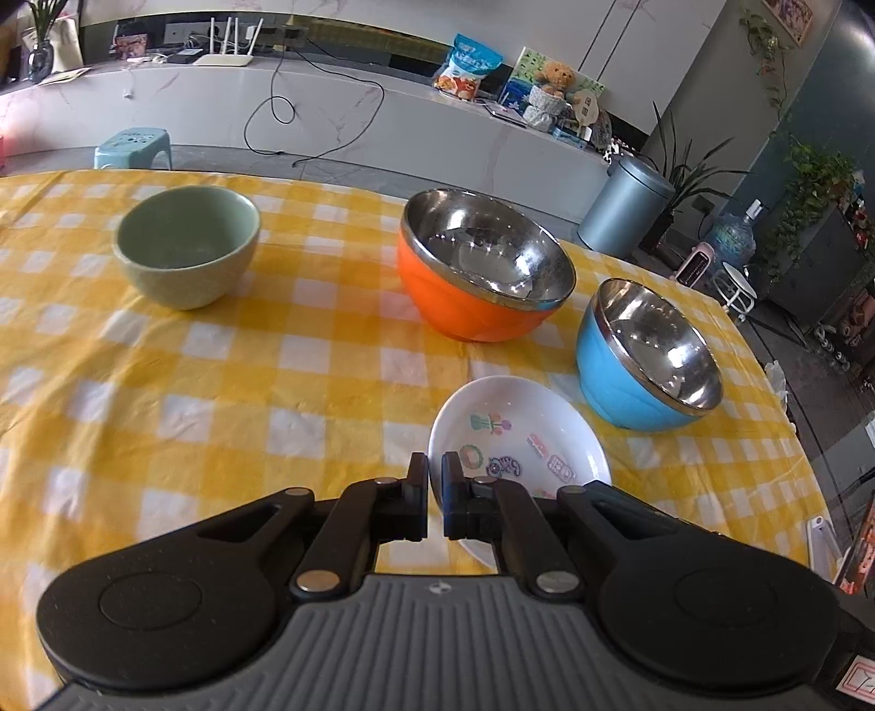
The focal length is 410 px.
Q1. Am I right that the orange steel-lined bowl at <466, 304> is wider than 5 centimetres? Write 1 for yes and 0 for no.
A1. 1

Q2. How far is it from the green bowl at <186, 243> over to the orange steel-lined bowl at <466, 304>? A rough figure will do. Spell it out.
A2. Twenty centimetres.

Q3. Need depth of the green bowl at <186, 243> from the camera. A rough figure will do. Spell it out.
A3. Twenty-four centimetres.

